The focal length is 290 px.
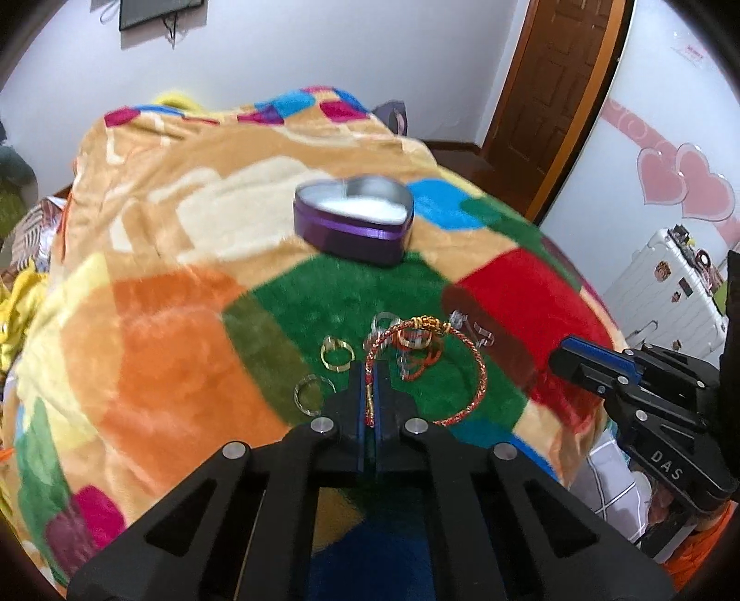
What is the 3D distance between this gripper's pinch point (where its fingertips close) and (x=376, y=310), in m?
0.058

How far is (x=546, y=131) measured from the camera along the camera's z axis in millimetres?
1318

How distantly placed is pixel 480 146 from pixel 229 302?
7.537 ft

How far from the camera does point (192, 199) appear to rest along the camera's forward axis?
240 millimetres

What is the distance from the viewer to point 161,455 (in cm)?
8.3

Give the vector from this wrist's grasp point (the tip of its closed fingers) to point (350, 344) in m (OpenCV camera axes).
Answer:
(-0.011, -0.008, 0.032)

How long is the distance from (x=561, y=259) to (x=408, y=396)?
28.4 centimetres

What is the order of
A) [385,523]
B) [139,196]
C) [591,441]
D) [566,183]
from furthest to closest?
[566,183] → [139,196] → [591,441] → [385,523]

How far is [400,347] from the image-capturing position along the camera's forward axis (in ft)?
0.529

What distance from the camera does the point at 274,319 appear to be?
166 millimetres

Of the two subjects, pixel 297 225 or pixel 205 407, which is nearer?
pixel 205 407

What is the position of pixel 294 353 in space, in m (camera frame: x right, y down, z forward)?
(-0.042, 0.030, 0.152)

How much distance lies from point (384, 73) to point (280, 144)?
1389 millimetres

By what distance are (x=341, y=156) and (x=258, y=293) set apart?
0.236 metres

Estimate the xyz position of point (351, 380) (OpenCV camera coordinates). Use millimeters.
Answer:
(-7, 30, 103)

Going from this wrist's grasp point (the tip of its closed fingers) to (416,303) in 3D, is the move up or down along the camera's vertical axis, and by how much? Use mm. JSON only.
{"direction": "up", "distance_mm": 31}

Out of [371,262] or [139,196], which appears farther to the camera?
[139,196]

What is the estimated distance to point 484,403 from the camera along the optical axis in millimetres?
142

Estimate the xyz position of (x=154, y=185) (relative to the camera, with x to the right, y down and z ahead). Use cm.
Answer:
(-25.6, -13.4, 24.5)

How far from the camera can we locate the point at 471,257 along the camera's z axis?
0.221m

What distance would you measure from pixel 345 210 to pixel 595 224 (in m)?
1.114

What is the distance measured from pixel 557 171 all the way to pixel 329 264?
3.712 feet

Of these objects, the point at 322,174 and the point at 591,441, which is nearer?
the point at 591,441

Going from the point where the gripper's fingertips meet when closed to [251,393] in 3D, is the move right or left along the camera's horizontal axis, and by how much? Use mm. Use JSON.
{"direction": "left", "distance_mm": 57}

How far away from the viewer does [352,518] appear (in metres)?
0.092

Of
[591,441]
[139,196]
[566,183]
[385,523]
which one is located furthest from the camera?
[566,183]

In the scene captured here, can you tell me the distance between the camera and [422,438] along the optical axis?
0.072 m
